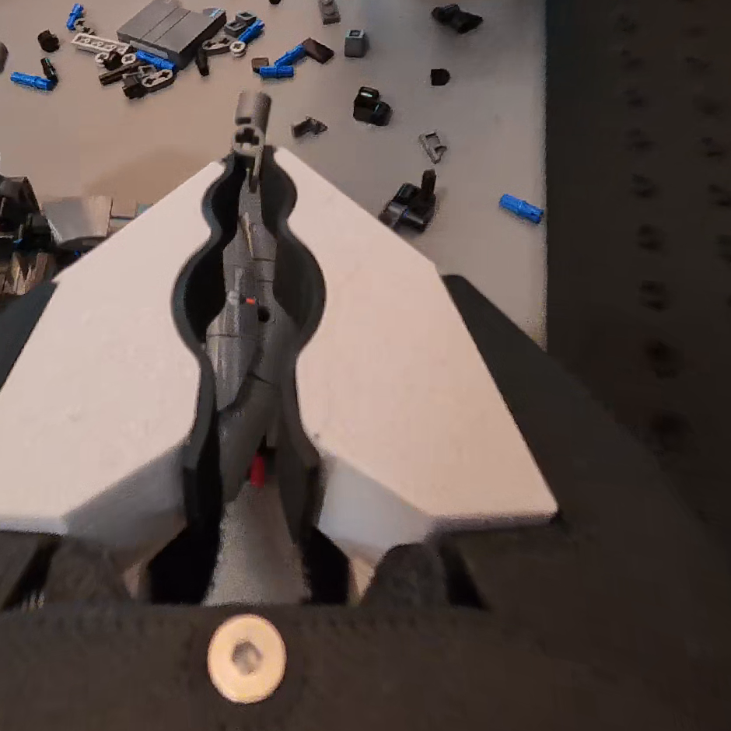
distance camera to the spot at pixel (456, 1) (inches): 11
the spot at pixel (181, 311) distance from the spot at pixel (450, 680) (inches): 2
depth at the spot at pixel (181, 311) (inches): 3
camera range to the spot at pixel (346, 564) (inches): 8
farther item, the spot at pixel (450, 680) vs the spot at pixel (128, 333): spot at pixel (128, 333)
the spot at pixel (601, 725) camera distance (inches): 2
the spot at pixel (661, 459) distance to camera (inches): 8
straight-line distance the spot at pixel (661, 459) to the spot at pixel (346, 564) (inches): 4
